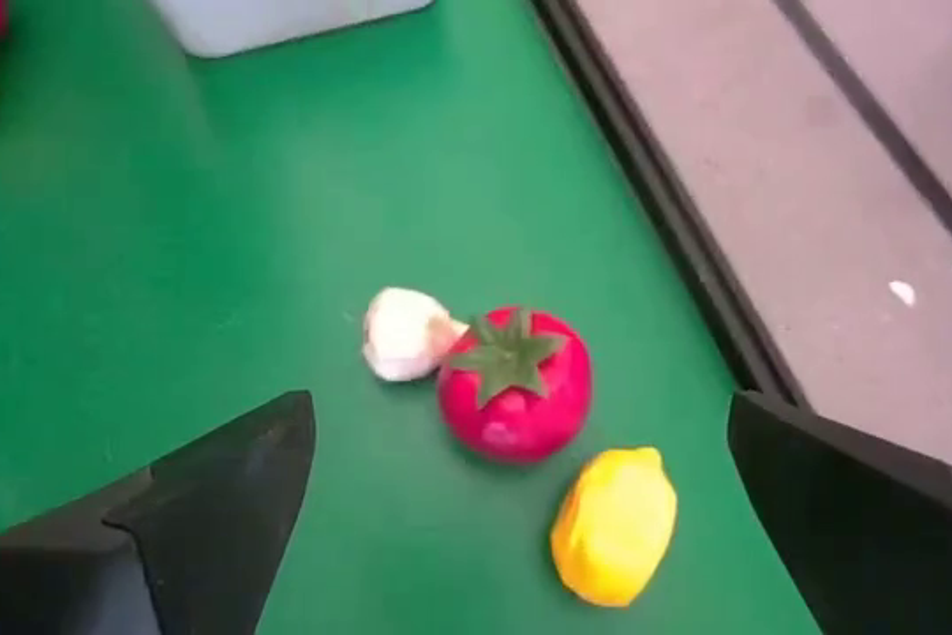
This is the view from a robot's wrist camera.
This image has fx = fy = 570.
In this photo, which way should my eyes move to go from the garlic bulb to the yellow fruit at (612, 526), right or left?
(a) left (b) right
(b)
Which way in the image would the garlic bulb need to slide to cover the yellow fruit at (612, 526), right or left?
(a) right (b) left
(a)
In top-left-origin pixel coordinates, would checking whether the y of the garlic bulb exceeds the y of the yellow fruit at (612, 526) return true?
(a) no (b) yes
(a)
